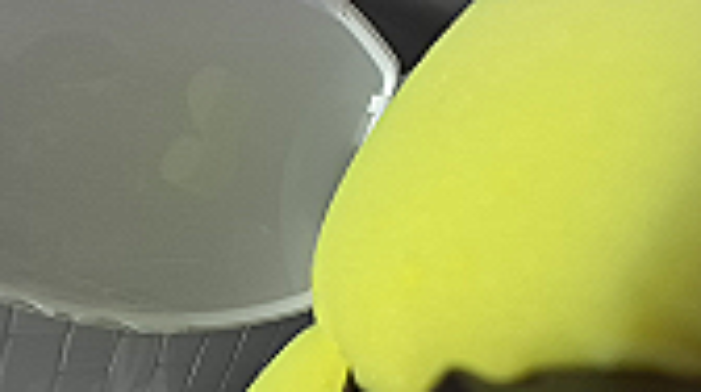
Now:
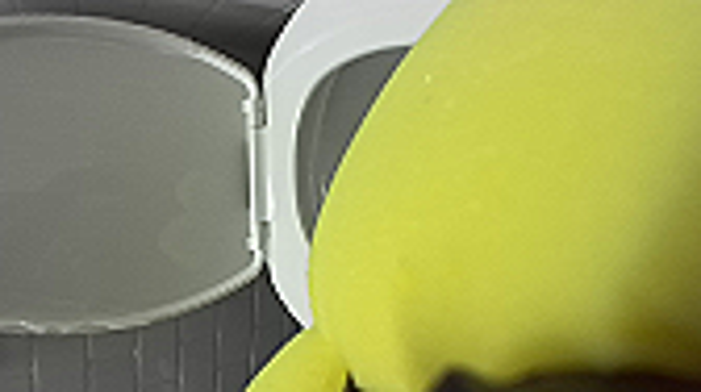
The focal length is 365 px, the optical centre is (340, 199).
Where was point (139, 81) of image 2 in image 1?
[259, 31]
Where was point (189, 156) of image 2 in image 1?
[287, 145]
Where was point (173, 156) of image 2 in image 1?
[268, 139]
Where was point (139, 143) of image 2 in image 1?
[234, 112]
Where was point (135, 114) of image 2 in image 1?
[241, 73]
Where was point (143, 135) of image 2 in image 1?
[242, 103]
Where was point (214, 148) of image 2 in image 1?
[318, 143]
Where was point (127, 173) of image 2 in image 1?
[208, 144]
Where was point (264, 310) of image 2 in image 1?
hidden
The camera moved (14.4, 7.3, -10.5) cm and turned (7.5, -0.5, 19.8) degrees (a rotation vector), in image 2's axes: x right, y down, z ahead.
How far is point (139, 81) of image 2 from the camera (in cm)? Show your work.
Same point in image 1: (259, 31)
Lens distortion: small
Without the rotation = (259, 31) rotated by (-7.5, 0.5, -19.8) degrees = (224, 120)
Parallax in x = 224 − 139 = 85 px
Pixels from centre = 224 − 340 = -116 px
Depth = (focal length × move right − pixels from centre × move ahead) ÷ parallax = (365 × 14.4 − (-116) × (-10.5)) ÷ 85 = (5256 − 1218) ÷ 85 = 4038 ÷ 85 = 47.5 cm
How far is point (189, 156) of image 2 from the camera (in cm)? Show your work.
Same point in image 1: (287, 145)
Lens distortion: small
Without the rotation = (287, 145) rotated by (-7.5, 0.5, -19.8) degrees = (284, 213)
Parallax in x = 284 − 189 = 95 px
Pixels from centre = 284 − 340 = -56 px
Depth = (focal length × move right − pixels from centre × move ahead) ÷ parallax = (365 × 14.4 − (-56) × (-10.5)) ÷ 95 = (5256 − 588) ÷ 95 = 4668 ÷ 95 = 49.1 cm
